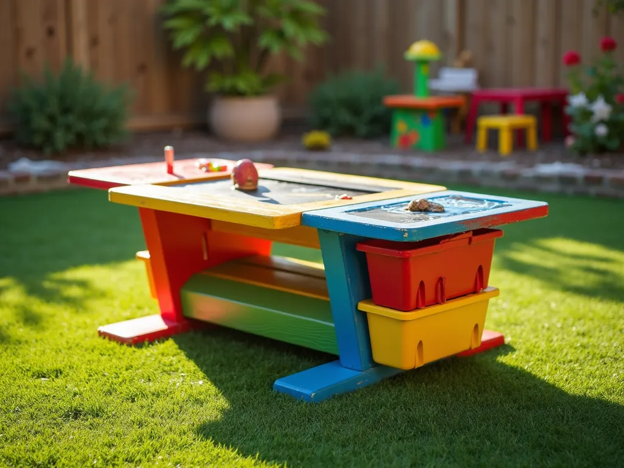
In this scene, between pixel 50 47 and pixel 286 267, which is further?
pixel 50 47

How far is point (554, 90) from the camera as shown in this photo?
7.99 metres

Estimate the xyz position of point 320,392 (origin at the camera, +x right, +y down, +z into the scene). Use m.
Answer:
(0.03, 0.53, 2.65)

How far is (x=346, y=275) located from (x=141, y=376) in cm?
83

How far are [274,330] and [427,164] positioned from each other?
4.29 metres

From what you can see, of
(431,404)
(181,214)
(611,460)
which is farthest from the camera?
(181,214)

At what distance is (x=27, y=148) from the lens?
24.6 ft

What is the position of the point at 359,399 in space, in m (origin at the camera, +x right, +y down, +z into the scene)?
(0.16, 0.55, 2.66)

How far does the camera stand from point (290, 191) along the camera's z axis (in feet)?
10.6

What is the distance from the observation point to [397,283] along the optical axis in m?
2.63

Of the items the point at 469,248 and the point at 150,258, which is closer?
the point at 469,248

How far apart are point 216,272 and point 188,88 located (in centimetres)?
629

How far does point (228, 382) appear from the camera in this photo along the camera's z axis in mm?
2812

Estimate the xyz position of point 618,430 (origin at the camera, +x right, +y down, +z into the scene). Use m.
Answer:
(0.92, 0.59, 2.40)

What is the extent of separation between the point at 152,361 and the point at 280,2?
6488mm

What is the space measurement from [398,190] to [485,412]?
3.29ft

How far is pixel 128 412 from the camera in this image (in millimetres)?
2559

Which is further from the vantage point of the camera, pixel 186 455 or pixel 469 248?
pixel 469 248

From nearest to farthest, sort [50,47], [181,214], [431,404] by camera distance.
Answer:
[431,404]
[181,214]
[50,47]

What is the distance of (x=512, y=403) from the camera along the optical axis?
2609 millimetres

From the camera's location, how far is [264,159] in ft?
25.2

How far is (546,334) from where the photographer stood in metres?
3.28

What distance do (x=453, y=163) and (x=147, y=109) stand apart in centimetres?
380
